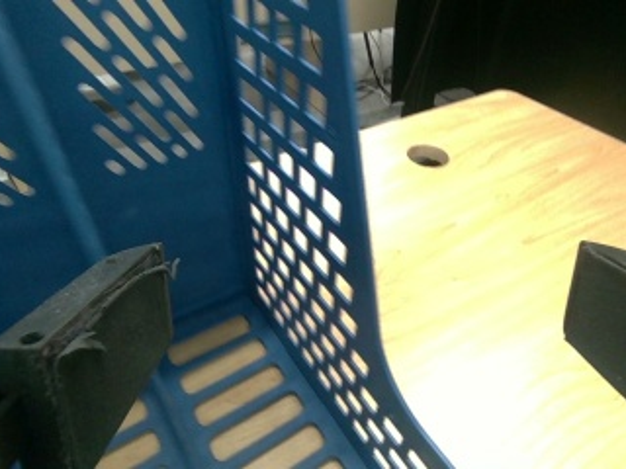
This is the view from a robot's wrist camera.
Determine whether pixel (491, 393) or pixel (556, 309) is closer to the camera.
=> pixel (491, 393)
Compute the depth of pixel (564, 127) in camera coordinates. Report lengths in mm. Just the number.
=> 554
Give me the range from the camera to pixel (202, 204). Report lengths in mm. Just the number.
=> 250
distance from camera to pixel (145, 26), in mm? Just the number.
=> 181
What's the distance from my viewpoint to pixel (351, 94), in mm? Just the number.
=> 132
